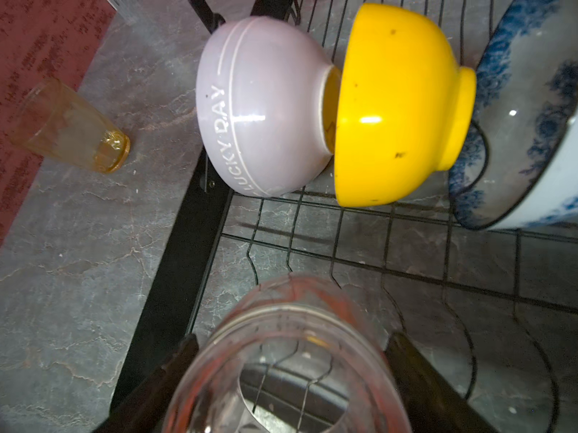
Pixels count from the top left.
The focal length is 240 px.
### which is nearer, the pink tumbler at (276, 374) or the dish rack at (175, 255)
The pink tumbler is closer.

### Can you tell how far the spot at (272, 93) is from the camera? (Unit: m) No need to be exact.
I'd estimate 0.13 meters.

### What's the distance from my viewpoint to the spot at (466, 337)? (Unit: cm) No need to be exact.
Looks like 16 centimeters.

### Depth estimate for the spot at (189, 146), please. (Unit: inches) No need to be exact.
Somewhere near 12 inches.

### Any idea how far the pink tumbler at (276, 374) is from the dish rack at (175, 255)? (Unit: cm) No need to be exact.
~14 centimeters

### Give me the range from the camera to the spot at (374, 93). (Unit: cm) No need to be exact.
Close to 11 centimeters.

